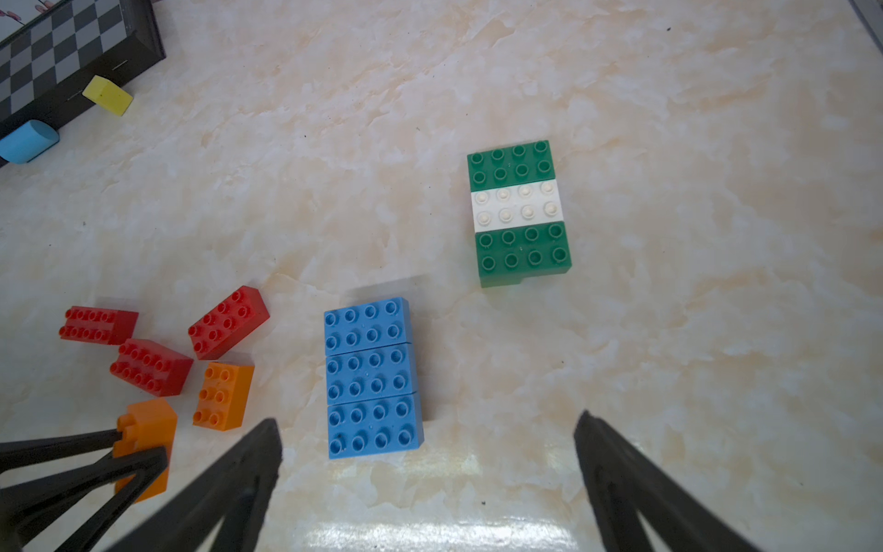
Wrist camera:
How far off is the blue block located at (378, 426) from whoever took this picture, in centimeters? 21.2 centimeters
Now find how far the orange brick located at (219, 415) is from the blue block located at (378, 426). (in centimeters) 14.6 centimeters
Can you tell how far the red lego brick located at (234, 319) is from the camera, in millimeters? 280 millimeters
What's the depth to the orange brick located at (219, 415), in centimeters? 25.4 centimeters
